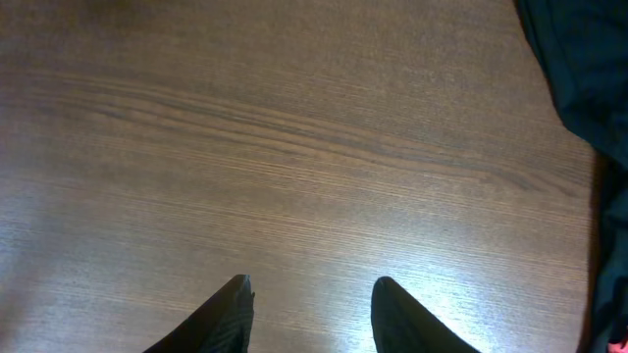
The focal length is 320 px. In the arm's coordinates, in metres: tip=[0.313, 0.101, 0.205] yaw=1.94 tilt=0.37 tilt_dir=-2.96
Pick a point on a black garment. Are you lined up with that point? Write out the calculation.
Black garment: pixel (579, 68)
Going straight down, the gripper lands at: (296, 198)
Offset right in the picture ≈ 0.273 m
Offset up in the picture ≈ 0.128 m
Picture right, in the arm's axes = (cos(yaw), sin(yaw)) = (cos(1.94), sin(1.94)) = (-0.361, 0.933)
Picture up, in the arm's axes = (-sin(yaw), cos(yaw)) = (-0.933, -0.361)
Move = offset right * picture right + offset up * picture up = 0.273 * (-0.361, 0.933) + 0.128 * (-0.933, -0.361) = (-0.218, 0.209) m
Target = tip + move = (0.313, 0.101) + (-0.218, 0.209) = (0.095, 0.310) m
Distance to move = sqrt((-0.218)^2 + 0.209^2) = 0.302 m
Lined up (within 0.02 m)? 0.302 >= 0.02, so no
